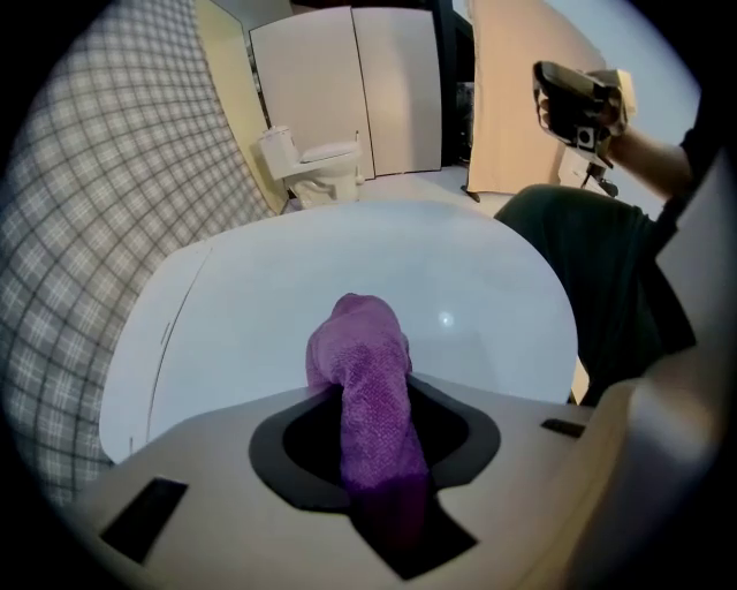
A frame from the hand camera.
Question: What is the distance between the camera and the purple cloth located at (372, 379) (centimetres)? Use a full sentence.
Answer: In this image, the depth of the purple cloth located at (372, 379) is roughly 7.9 centimeters.

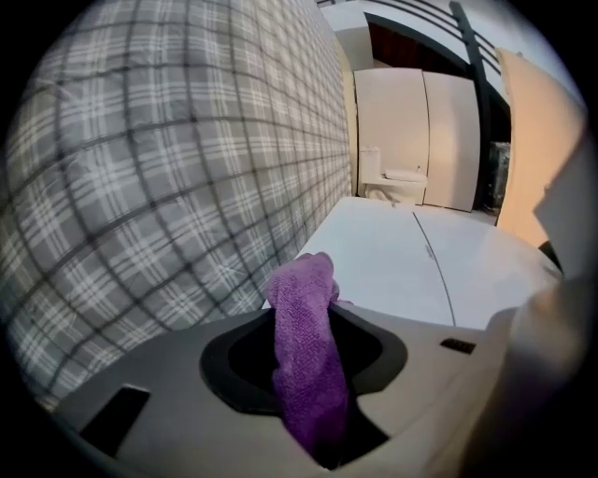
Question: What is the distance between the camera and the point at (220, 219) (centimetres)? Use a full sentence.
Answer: In this image, the depth of the point at (220, 219) is roughly 17.9 centimeters.

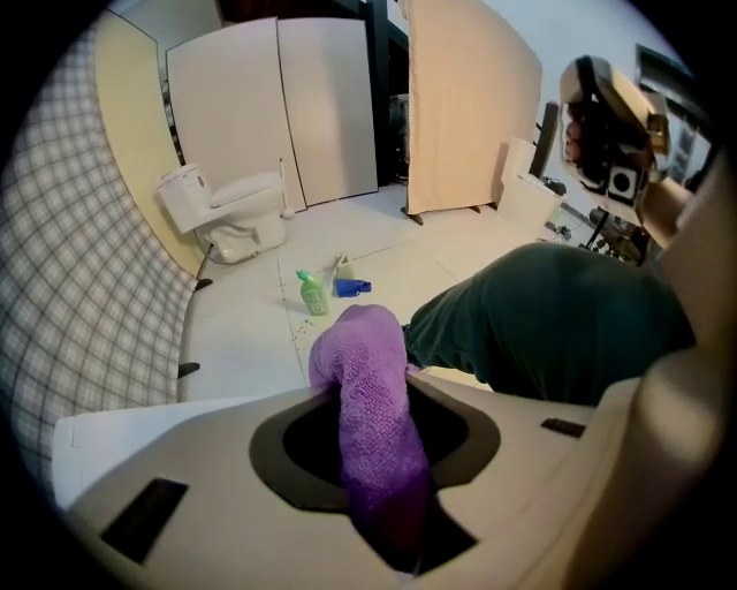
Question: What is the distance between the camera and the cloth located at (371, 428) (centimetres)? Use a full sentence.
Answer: In this image, the depth of the cloth located at (371, 428) is roughly 7.1 centimeters.

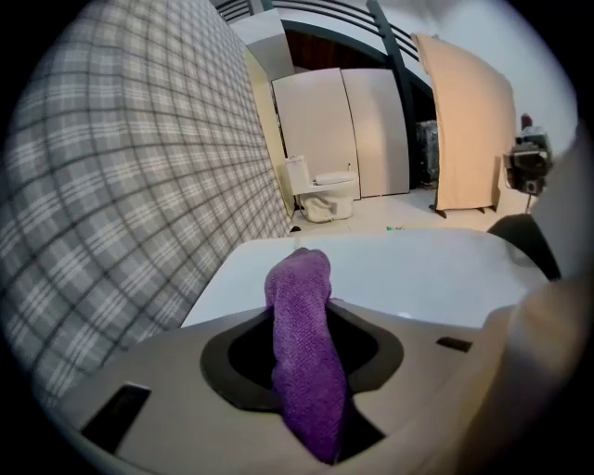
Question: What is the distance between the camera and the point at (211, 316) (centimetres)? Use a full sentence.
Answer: In this image, the depth of the point at (211, 316) is roughly 15.4 centimeters.

